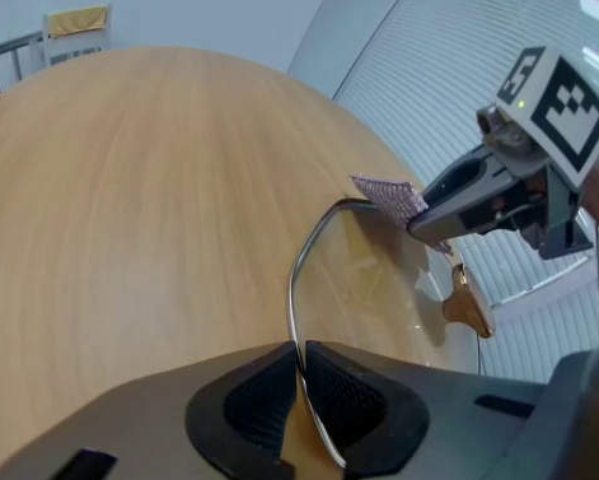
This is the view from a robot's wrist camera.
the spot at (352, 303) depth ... 168 mm.
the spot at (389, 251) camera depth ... 234 mm.
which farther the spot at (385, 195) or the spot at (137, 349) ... The spot at (385, 195).
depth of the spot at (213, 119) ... 223 mm.
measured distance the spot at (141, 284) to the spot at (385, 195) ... 219 mm.
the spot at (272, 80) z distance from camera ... 420 mm.
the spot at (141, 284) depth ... 103 mm.
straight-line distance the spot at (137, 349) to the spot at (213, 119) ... 267 mm.
